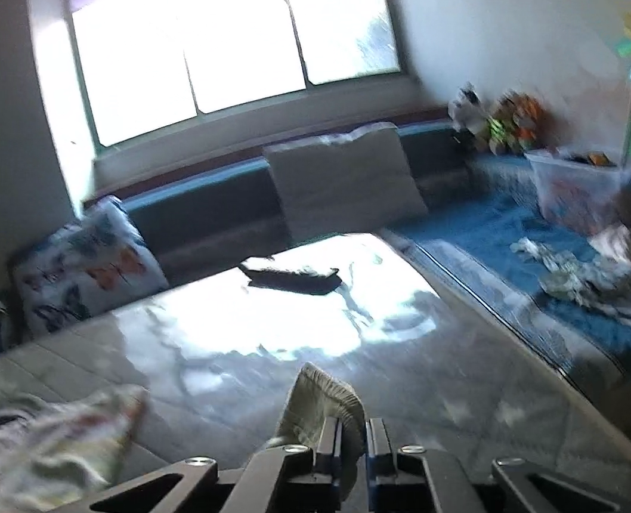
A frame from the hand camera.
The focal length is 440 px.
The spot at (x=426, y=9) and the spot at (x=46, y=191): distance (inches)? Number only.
90
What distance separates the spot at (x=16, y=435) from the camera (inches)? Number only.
15
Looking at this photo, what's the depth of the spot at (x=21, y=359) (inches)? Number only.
23
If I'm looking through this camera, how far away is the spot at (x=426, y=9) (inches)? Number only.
91
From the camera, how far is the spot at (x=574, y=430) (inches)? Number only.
9
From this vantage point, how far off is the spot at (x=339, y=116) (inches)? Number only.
106
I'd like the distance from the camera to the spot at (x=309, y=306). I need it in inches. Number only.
20
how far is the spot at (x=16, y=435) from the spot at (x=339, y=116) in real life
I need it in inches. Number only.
102
